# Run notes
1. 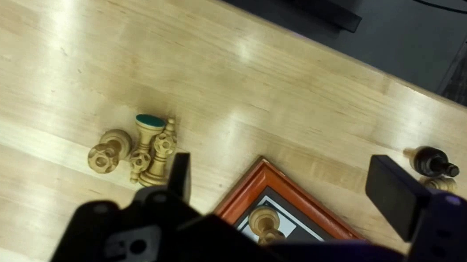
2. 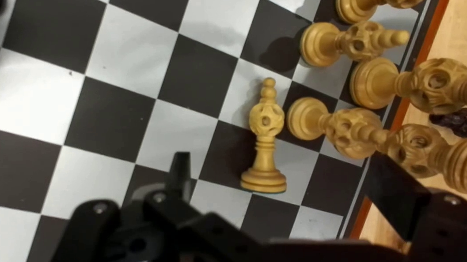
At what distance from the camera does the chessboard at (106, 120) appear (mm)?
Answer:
Roughly 176 millimetres
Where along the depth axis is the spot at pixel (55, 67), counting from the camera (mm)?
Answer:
Roughly 164 millimetres
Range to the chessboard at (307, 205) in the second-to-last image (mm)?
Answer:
Roughly 327 millimetres
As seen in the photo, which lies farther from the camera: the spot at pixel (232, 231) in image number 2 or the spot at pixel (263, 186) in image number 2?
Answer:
The spot at pixel (263, 186) in image number 2
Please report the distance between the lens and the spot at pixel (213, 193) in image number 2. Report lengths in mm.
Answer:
Roughly 206 millimetres
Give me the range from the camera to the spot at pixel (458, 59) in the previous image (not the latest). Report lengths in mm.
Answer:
Roughly 1352 millimetres
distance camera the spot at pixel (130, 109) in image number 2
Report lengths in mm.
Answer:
Roughly 180 millimetres
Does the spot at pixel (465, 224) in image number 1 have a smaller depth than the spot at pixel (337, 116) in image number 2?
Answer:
Yes
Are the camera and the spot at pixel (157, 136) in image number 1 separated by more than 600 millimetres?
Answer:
No
